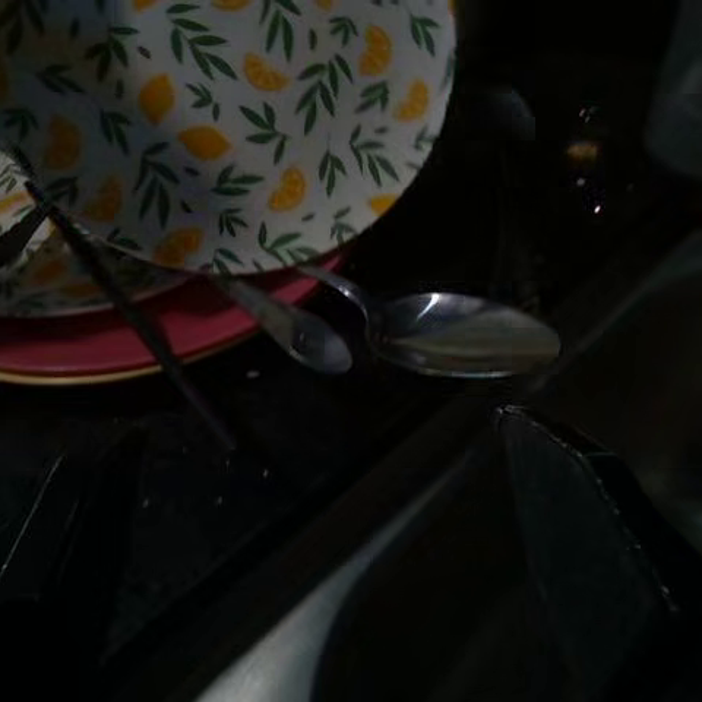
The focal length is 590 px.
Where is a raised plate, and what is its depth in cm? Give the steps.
Position in the image: (234, 132)
Edges: (9, 137), (436, 137)
Apparent size = 436 − 9 = 427 px
Physical size ≈ 17.4 cm
Distance = focal length × physical size / apparent size = 590 × 17.4 / 427 = 24.0 cm
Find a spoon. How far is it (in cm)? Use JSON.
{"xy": [461, 334], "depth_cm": 20.2}
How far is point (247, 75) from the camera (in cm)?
24.1
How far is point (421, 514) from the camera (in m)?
0.201
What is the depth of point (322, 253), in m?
0.249
